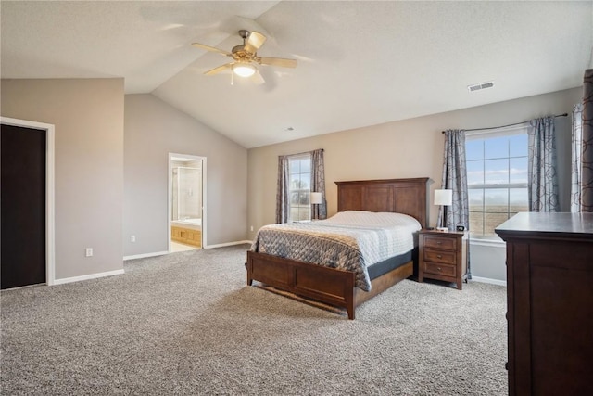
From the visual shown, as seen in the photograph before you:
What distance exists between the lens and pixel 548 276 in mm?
990

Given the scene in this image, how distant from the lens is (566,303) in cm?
97

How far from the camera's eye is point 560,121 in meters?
3.56

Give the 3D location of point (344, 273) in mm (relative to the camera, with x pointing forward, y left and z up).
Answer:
(2889, -491, -772)

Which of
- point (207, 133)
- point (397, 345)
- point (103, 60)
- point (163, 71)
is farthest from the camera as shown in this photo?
point (207, 133)

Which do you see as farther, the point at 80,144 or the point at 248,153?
the point at 248,153

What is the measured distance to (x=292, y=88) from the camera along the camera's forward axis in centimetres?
465

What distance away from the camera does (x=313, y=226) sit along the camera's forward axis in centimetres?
386

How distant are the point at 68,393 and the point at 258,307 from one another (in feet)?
5.55

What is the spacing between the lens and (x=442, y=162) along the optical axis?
449cm

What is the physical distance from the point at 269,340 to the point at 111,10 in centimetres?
338

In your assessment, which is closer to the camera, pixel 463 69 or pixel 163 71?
pixel 463 69

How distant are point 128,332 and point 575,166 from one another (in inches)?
196

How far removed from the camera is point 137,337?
2438 mm

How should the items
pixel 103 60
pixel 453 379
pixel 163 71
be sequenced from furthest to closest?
pixel 163 71 > pixel 103 60 > pixel 453 379

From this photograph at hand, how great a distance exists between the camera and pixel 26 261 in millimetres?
3750

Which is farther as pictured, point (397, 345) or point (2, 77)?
point (2, 77)

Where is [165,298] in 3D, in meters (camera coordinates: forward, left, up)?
(3.40, 1.59, -1.21)

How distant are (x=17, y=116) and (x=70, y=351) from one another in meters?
3.22

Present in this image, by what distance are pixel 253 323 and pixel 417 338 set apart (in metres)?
1.49

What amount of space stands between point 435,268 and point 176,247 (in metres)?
5.68

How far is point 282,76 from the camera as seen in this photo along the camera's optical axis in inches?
173

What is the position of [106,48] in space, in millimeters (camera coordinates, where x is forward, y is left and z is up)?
(3373, 2288, 1792)
